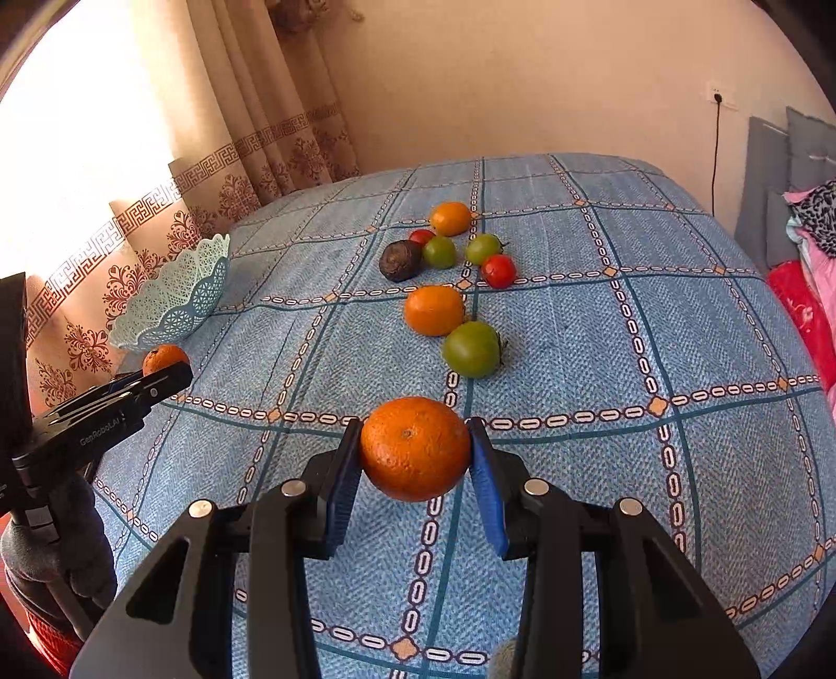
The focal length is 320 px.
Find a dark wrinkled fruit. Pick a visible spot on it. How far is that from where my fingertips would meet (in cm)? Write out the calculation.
Where the fingertips would meet: pixel (417, 433), depth ≈ 12.9 cm
Dark wrinkled fruit: pixel (402, 255), depth ≈ 27.8 cm
Ahead = object depth − fingertip depth = 27.8 − 12.9 = 14.9 cm
Right of the fingertips ≈ -1.3 cm
Down from the fingertips ≈ -11.5 cm
Straight-line distance = √(ahead² + right² + down²) = √(14.9² + (-1.3)² + (-11.5)²) = 18.9 cm
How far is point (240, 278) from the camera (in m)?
0.378
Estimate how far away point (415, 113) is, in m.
0.948
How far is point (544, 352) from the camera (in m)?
0.197
